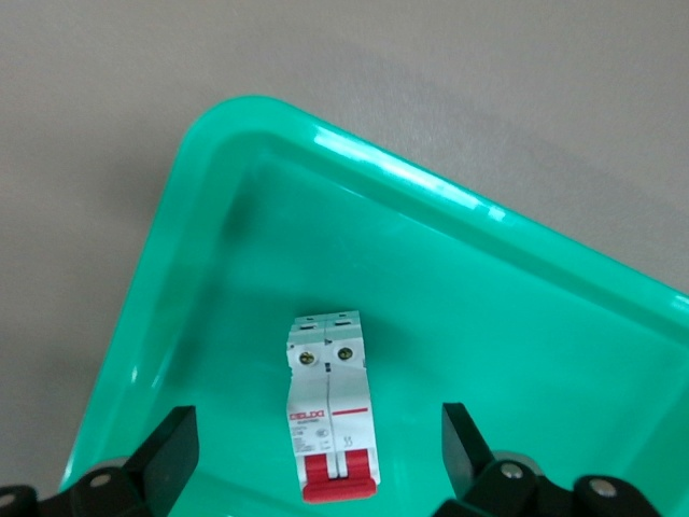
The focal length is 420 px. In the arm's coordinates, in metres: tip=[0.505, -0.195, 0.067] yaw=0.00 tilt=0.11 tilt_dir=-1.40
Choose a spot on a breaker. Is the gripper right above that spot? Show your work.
Breaker: pixel (332, 406)
Spot straight below the gripper: (320, 399)
Offset right in the image ≈ 0.004 m
Offset up in the image ≈ -0.002 m
Image right, in the arm's axes = (cos(yaw), sin(yaw)) = (cos(0.00), sin(0.00)) = (1.000, 0.000)
Image up, in the arm's axes = (-sin(yaw), cos(yaw)) = (0.000, 1.000)
Move = offset right * image right + offset up * image up = 0.004 * (1.000, 0.000) + (-0.002) * (0.000, 1.000) = (0.004, -0.002) m
Target = tip + move = (0.505, -0.195) + (0.004, -0.002) = (0.509, -0.197) m
Length of the move = sqrt(0.004^2 + (-0.002)^2) = 0.004 m
Lined up (within 0.02 m)? 0.004 < 0.02, so yes
